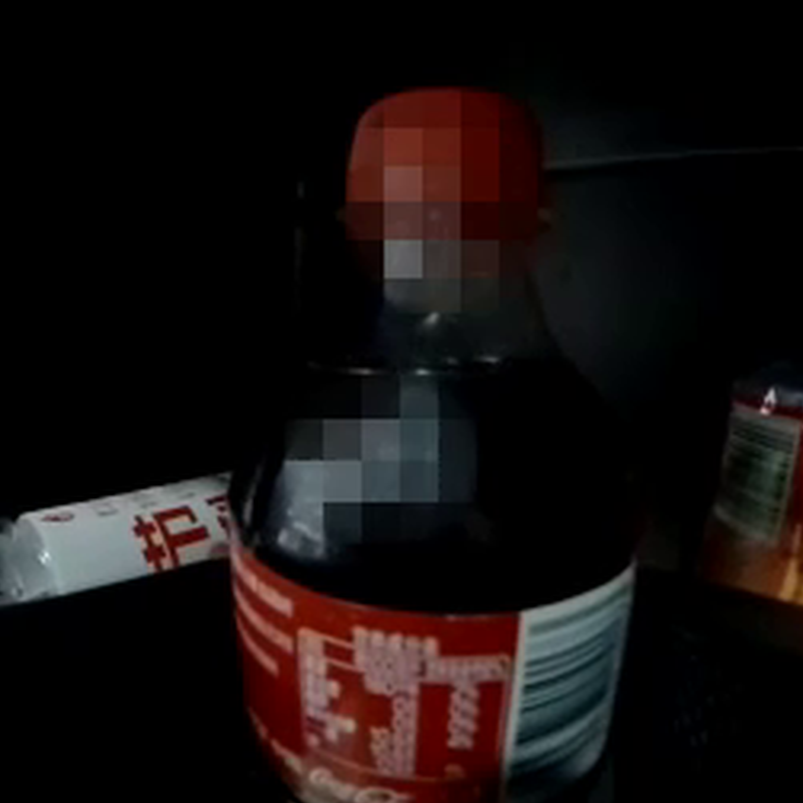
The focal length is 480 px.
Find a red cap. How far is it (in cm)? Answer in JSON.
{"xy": [443, 164], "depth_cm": 6.3}
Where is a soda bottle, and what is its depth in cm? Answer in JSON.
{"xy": [436, 532], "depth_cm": 5.2}
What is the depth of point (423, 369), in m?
0.06
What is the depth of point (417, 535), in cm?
5.2
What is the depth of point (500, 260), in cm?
6.6
